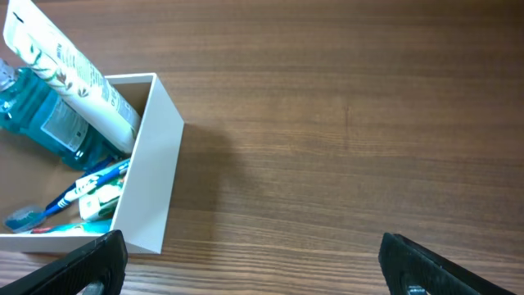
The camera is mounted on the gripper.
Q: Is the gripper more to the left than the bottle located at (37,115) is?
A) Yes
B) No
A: B
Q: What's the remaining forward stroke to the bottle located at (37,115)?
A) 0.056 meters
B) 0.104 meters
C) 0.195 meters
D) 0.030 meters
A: C
